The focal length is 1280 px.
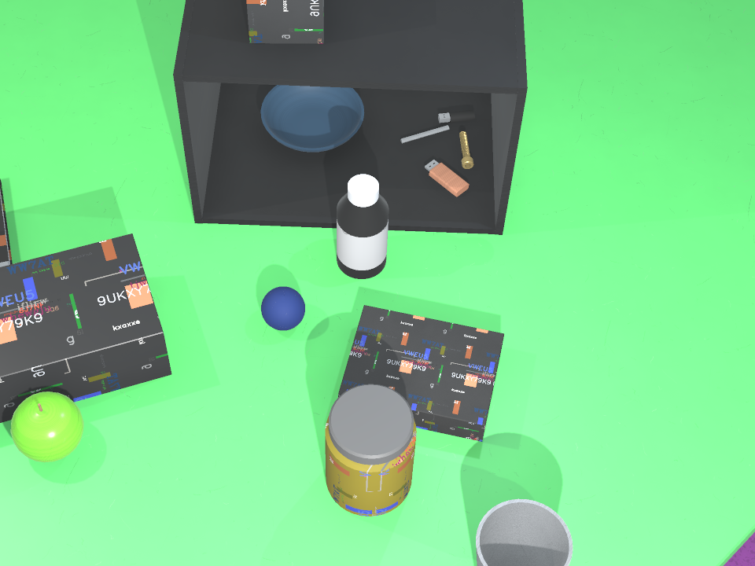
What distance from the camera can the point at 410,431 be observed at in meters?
1.060

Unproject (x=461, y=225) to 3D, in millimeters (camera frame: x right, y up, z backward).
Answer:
(86, 60, -1319)

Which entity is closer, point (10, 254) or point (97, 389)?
point (97, 389)

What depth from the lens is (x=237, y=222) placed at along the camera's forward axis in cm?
132.1

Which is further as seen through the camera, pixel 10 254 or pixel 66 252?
pixel 10 254

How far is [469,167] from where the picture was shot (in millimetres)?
1362

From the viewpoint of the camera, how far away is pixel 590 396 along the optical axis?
3.978 ft

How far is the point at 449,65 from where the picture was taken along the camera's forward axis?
3.819ft

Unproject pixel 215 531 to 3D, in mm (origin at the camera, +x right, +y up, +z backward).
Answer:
(-143, -218, -1123)

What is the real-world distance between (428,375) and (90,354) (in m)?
0.308

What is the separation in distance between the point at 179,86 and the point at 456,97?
37.8 centimetres

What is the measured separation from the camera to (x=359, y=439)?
1055 mm

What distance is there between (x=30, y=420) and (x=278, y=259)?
0.307m

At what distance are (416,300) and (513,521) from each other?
294 millimetres

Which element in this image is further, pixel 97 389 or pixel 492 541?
pixel 97 389

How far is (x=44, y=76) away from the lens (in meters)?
1.440

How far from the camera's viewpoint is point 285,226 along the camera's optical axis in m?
1.323
